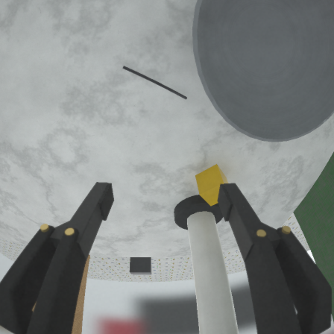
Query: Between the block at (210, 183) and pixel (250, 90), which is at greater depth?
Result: block at (210, 183)
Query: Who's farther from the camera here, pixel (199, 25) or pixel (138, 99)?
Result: pixel (138, 99)
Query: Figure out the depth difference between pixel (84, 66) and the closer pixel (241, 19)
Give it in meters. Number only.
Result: 0.028
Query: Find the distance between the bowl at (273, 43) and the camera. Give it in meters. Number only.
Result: 0.135
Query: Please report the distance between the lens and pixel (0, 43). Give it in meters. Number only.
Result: 0.110
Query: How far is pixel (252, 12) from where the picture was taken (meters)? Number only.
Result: 0.116
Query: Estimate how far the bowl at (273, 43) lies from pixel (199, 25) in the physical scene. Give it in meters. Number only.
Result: 0.098
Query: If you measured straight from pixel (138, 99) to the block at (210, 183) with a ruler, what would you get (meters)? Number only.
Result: 0.137
